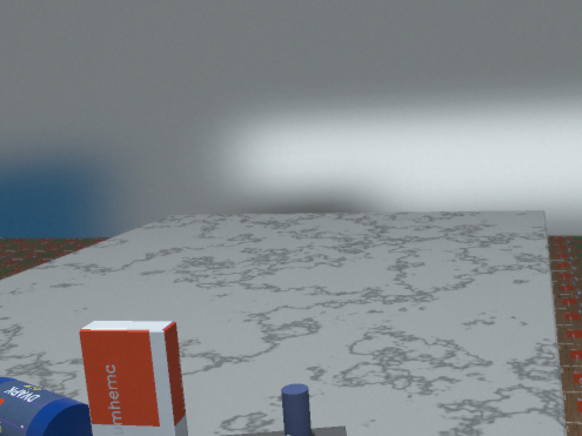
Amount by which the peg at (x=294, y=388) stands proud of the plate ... 0.030 meters
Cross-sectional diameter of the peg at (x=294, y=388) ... 0.015 meters
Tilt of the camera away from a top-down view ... 81°
